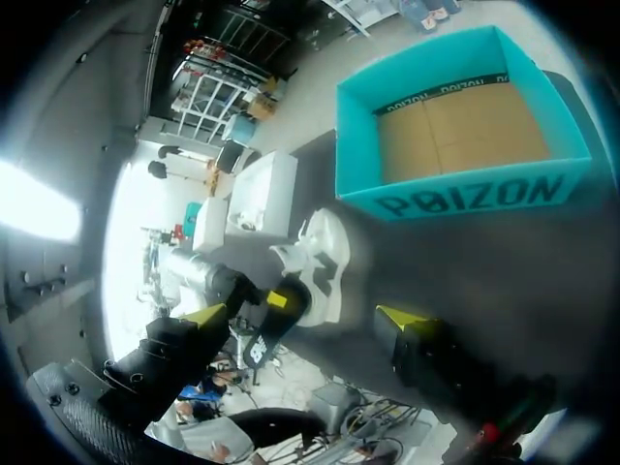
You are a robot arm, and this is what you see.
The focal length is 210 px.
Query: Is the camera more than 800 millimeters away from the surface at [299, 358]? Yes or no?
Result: yes
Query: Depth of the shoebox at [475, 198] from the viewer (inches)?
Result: around 8.2 inches
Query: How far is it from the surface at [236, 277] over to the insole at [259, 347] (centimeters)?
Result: around 16.8 centimeters
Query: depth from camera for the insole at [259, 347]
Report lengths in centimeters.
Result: around 38.0 centimeters
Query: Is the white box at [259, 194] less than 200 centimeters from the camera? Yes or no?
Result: yes
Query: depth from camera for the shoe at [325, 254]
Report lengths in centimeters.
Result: around 45.6 centimeters
